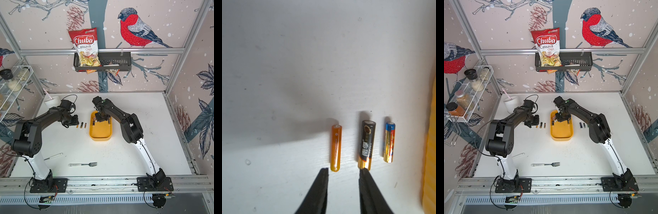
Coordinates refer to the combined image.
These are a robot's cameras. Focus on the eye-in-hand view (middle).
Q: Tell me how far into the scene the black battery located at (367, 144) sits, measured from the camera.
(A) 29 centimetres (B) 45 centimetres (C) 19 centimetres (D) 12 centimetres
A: (D) 12 centimetres
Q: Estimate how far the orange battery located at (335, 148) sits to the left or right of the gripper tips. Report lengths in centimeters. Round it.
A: 1 centimetre to the left
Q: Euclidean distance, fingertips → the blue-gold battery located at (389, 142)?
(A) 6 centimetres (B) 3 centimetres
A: (A) 6 centimetres
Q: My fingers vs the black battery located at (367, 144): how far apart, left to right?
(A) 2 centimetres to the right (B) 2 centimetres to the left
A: (A) 2 centimetres to the right
